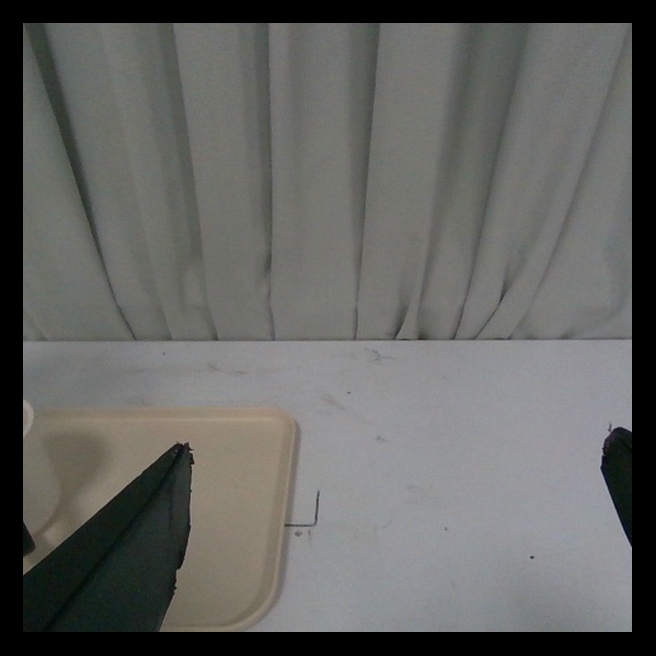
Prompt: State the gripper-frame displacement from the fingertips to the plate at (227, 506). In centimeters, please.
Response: Left by 9.7 centimetres, then down by 26.0 centimetres, then forward by 21.1 centimetres.

